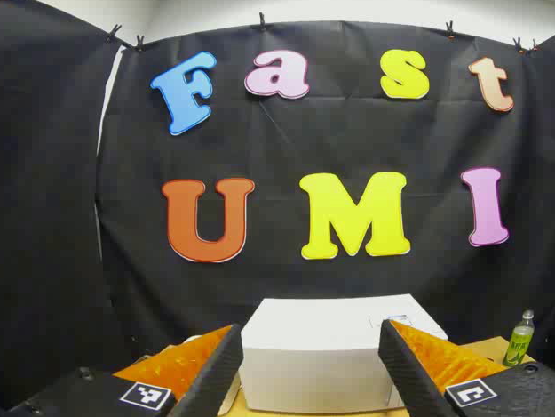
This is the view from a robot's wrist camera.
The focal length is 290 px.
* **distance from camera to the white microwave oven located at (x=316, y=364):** 44 centimetres.
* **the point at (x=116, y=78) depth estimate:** 96 centimetres.
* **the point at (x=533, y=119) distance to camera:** 74 centimetres.
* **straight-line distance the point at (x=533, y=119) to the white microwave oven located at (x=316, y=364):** 125 centimetres.
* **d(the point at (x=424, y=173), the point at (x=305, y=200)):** 42 centimetres.
